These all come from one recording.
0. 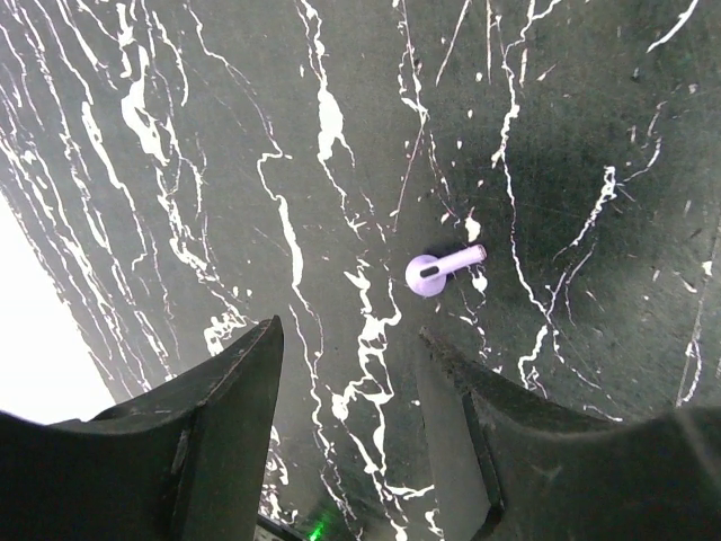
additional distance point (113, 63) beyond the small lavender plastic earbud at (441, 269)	6 centimetres
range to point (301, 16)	16 centimetres
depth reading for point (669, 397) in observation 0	15 centimetres
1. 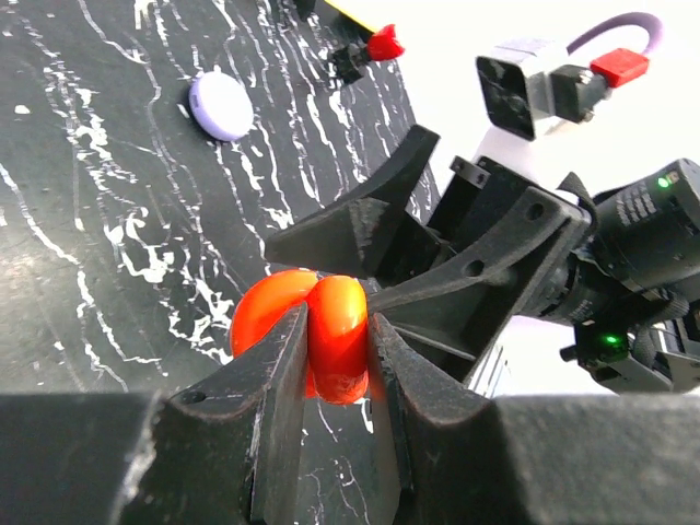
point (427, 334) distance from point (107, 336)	16 centimetres
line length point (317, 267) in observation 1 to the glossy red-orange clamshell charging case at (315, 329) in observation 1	13 centimetres
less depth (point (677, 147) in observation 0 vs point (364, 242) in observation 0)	point (677, 147) in observation 0
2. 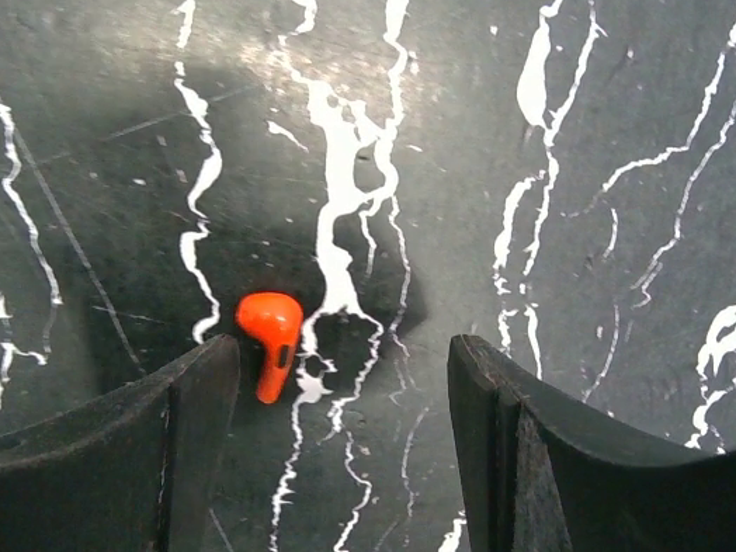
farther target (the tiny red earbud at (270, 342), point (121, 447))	the tiny red earbud at (270, 342)
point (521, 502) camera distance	8 centimetres
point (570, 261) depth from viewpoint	18 centimetres
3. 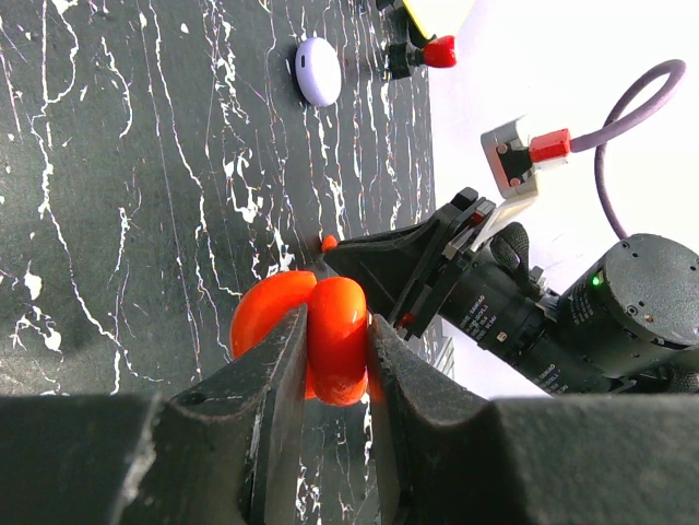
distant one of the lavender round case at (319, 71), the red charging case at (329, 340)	the lavender round case
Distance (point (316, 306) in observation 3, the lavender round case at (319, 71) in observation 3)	23 centimetres
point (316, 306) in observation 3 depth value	14 centimetres
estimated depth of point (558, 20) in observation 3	65 centimetres
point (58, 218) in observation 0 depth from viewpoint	36 centimetres
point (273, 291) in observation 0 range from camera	24 centimetres
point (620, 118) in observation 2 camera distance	17 centimetres
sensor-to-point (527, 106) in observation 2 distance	16 centimetres
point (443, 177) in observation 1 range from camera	71 centimetres
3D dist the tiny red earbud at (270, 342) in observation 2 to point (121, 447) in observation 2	7 centimetres
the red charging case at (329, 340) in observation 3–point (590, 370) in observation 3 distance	18 centimetres
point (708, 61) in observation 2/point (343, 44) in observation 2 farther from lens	point (708, 61) in observation 2
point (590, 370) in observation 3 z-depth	24 centimetres
